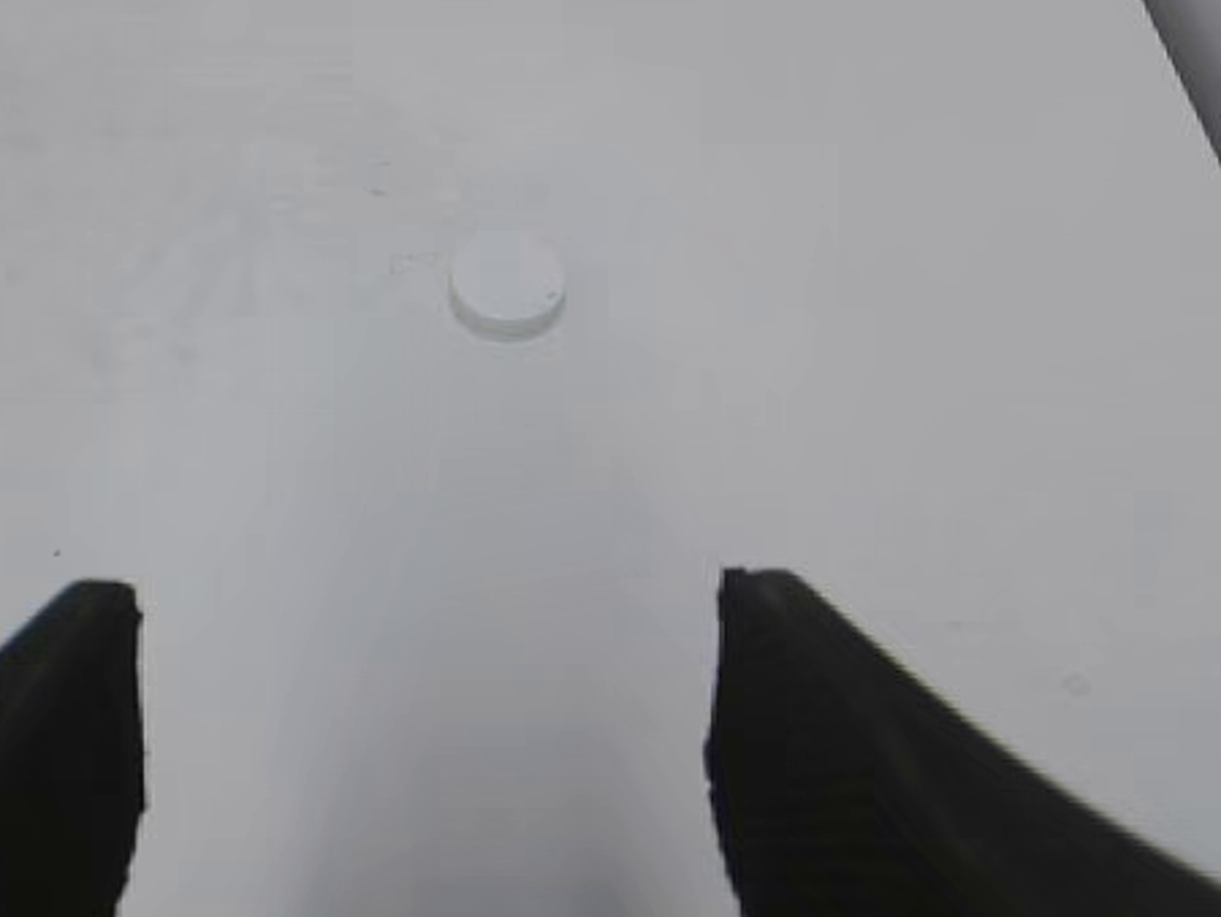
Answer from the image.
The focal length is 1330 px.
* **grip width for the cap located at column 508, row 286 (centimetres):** 3.9
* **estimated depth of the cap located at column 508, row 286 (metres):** 0.449
